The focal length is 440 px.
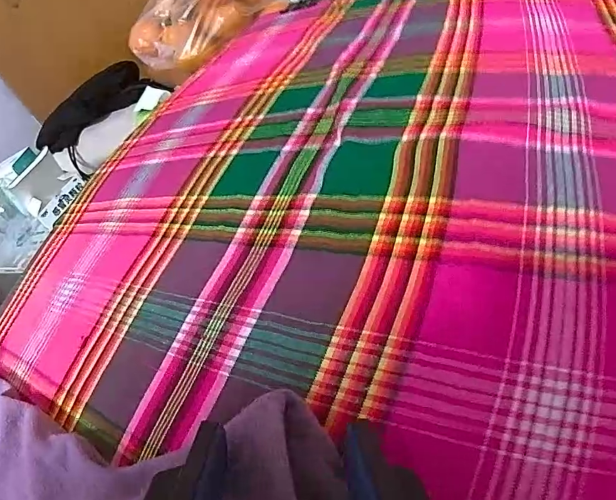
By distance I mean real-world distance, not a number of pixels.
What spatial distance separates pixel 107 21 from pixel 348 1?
75.9 centimetres

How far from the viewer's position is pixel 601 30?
0.230 m

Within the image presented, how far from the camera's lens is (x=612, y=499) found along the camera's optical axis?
0.275 ft

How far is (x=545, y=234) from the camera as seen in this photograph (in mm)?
149

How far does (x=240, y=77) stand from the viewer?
37.3 cm

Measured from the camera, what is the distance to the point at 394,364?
0.140 metres

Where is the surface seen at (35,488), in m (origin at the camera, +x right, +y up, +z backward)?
(-0.116, -0.097, -0.138)

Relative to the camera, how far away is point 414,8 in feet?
1.133

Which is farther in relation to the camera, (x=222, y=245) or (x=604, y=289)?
(x=222, y=245)

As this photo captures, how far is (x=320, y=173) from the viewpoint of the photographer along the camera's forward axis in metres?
0.224

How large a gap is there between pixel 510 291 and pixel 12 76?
159.0 centimetres

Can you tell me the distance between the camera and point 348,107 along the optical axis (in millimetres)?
258

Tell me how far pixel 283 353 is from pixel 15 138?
5.151ft

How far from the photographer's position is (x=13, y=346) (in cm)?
25.2

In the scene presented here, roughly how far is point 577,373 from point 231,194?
19.6cm

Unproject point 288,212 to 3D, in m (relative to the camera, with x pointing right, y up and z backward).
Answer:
(-0.010, 0.019, -0.214)

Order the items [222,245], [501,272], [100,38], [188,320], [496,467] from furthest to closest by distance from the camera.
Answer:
[100,38], [222,245], [188,320], [501,272], [496,467]

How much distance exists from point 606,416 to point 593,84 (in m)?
0.186

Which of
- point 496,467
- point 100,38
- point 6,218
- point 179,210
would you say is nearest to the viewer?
point 496,467

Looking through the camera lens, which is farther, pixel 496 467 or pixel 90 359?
pixel 90 359

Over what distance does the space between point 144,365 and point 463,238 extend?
14.9 centimetres

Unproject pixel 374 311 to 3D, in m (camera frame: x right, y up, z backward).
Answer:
(0.025, -0.022, -0.158)

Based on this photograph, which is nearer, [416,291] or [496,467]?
[496,467]
